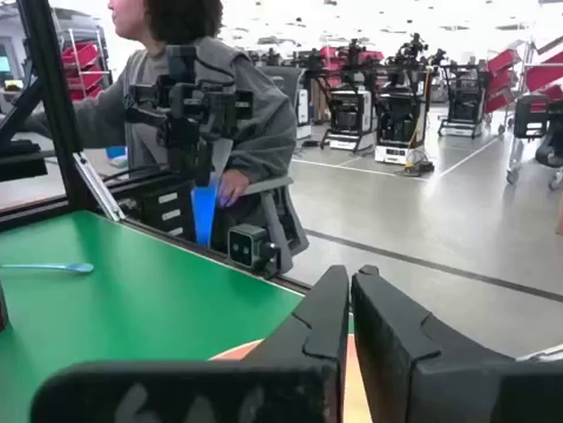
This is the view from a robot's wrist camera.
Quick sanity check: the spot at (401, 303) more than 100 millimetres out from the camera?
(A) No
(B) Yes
A
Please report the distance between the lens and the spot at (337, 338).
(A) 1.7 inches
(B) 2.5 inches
B
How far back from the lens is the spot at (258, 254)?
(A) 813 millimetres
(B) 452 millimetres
B
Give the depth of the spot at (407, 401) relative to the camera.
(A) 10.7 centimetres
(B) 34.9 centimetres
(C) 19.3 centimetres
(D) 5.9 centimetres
D
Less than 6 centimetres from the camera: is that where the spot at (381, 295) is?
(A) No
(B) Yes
A
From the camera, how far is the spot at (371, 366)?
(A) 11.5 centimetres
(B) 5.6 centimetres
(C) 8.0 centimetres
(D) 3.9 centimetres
C
